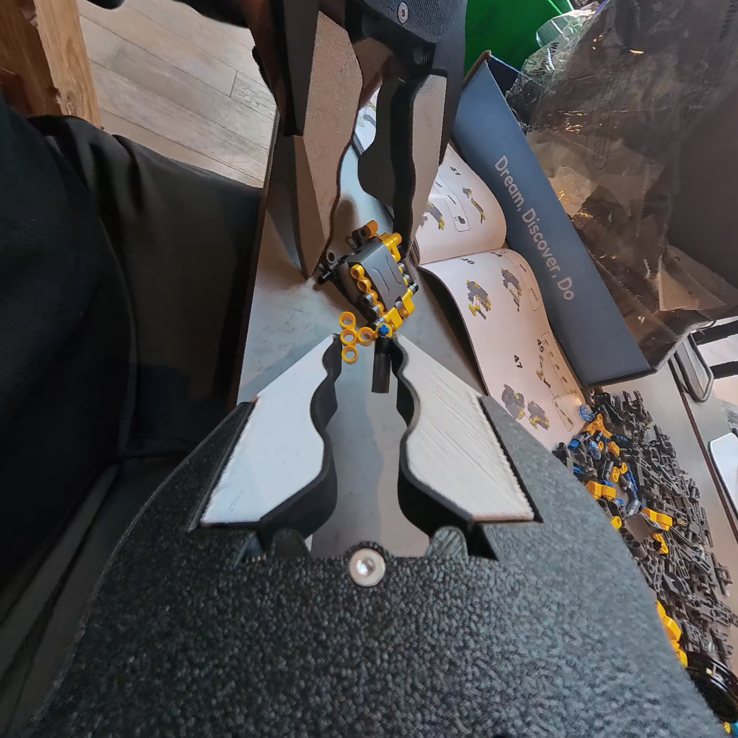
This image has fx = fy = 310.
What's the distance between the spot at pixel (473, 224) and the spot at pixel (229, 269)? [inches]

Best guess: 8 in.

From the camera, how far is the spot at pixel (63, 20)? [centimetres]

58 cm, roughly.

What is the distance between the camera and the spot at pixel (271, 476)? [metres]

0.07 m.

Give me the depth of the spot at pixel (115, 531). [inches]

That's 7 in.

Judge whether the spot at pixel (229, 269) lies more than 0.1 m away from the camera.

Yes

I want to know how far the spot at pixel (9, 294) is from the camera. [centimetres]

Maybe 11 cm.

